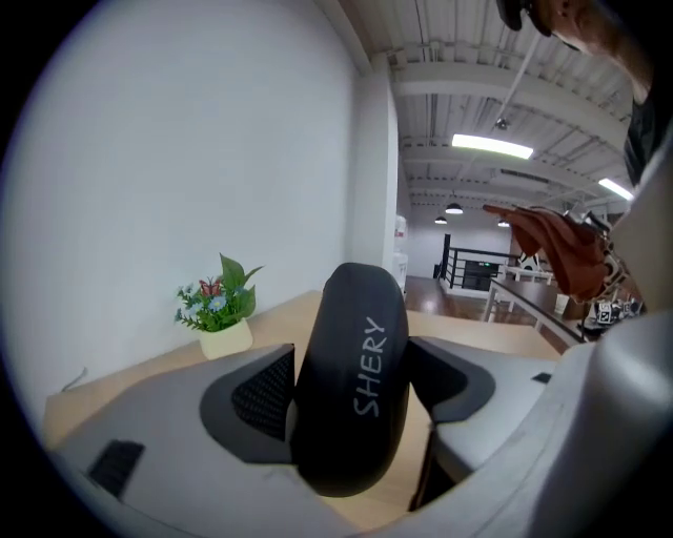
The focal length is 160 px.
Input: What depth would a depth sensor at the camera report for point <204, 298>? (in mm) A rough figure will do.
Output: Around 254 millimetres
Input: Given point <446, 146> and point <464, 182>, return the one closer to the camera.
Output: Point <446, 146>
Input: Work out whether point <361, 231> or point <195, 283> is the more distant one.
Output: Point <361, 231>
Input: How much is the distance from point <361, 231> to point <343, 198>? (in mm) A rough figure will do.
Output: Around 289 millimetres
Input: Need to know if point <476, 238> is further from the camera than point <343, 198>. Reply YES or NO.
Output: YES
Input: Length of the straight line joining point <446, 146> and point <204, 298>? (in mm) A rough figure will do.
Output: Around 3689 millimetres
